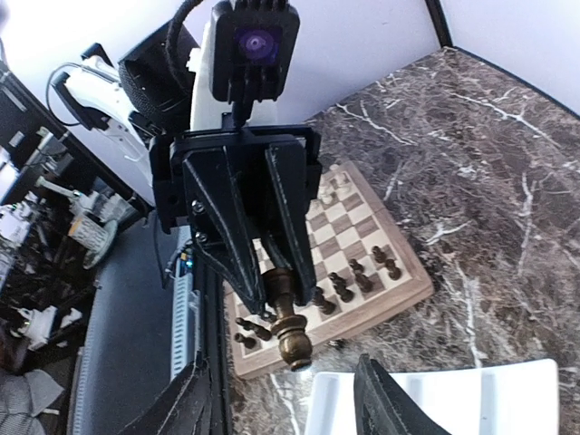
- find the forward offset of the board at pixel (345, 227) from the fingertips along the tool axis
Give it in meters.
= 0.344
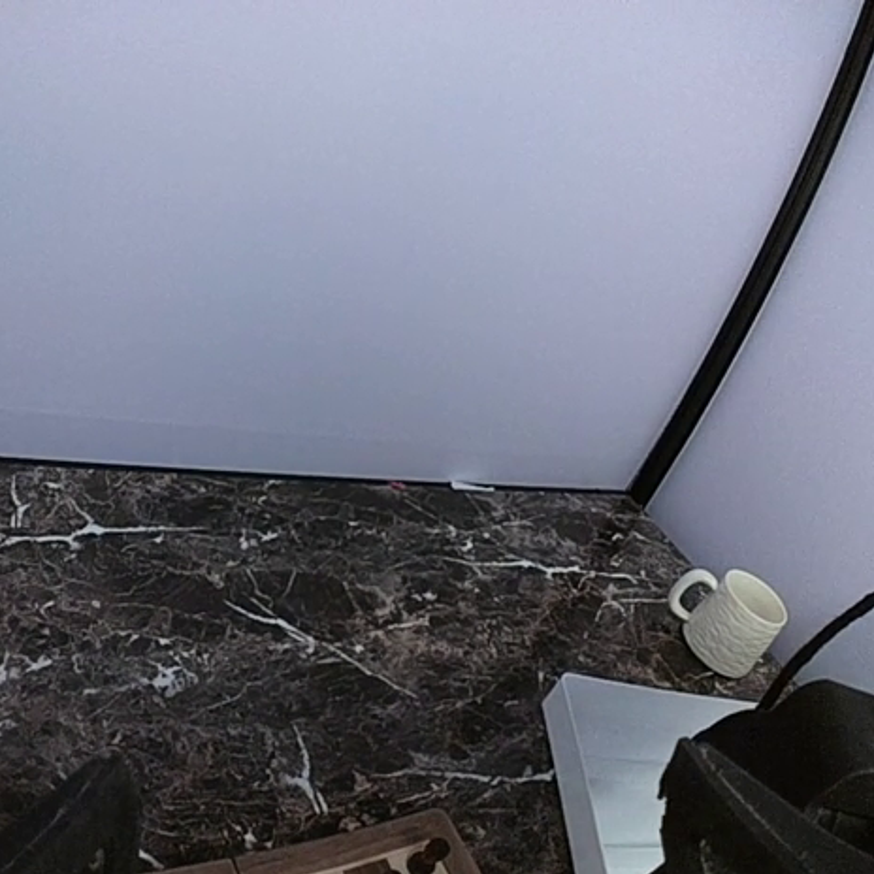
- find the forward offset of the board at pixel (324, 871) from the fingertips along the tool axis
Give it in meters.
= 0.128
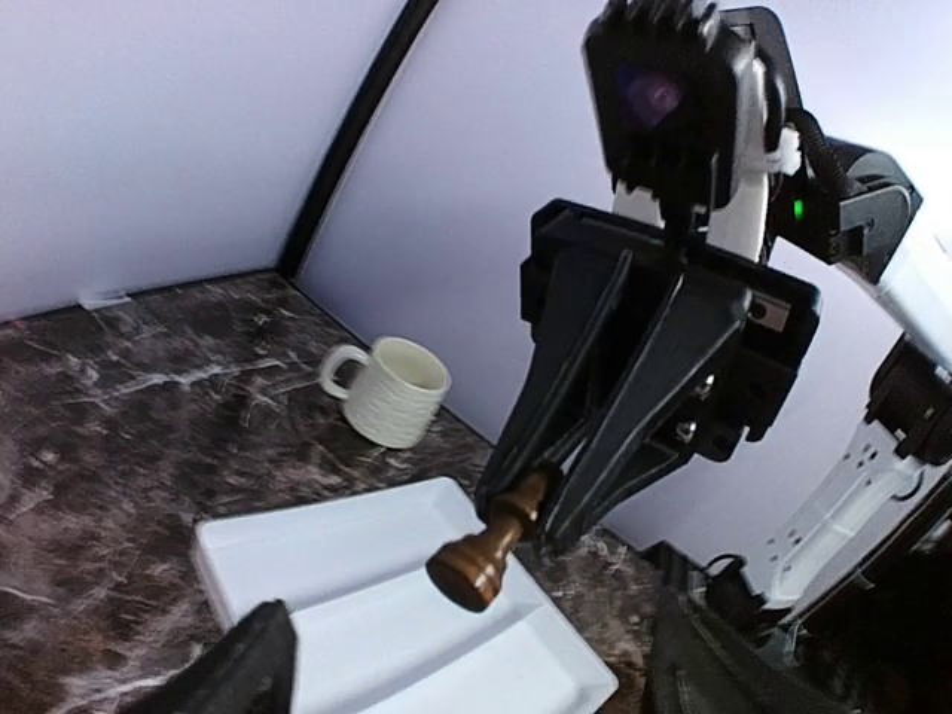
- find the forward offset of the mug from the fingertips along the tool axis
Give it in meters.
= 0.399
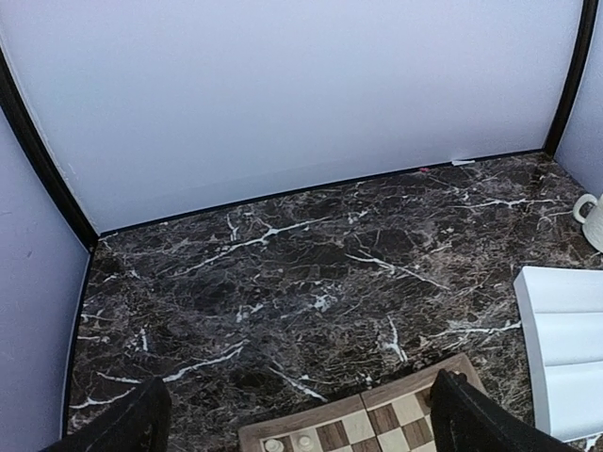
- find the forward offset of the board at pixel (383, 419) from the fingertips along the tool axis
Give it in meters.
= 0.128
